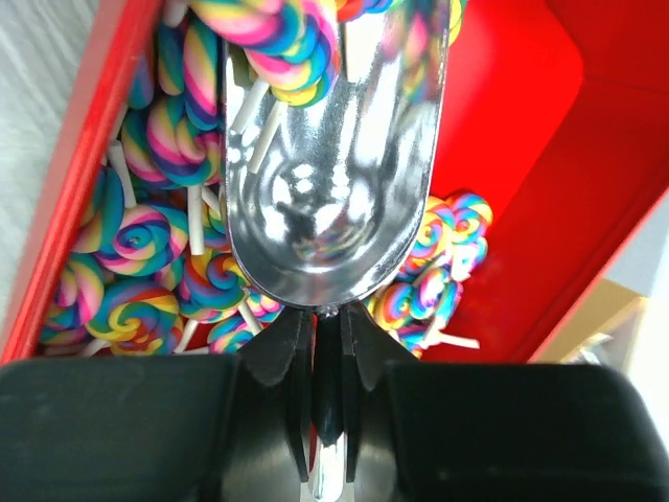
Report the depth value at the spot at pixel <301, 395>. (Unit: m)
0.081 metres
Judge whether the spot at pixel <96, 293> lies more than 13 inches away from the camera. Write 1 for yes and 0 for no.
0
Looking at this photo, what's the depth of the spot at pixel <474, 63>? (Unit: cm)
17.1 centimetres
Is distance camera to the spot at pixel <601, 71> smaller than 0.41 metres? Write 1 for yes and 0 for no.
1
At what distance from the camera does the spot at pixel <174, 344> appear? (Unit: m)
0.158 metres
